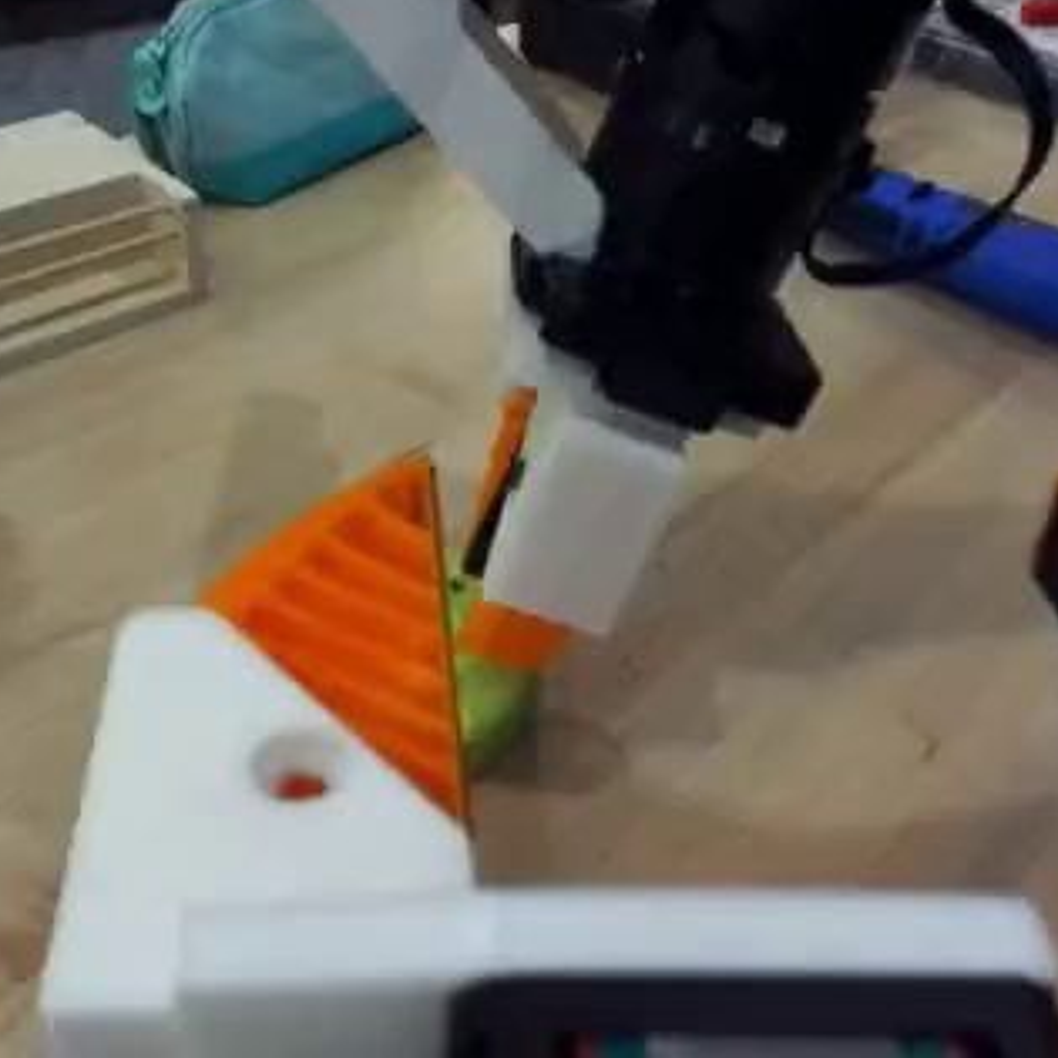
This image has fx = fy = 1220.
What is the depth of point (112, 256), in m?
0.53
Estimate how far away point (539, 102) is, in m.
0.27
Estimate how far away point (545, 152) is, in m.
0.26
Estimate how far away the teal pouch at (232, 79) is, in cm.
59.0
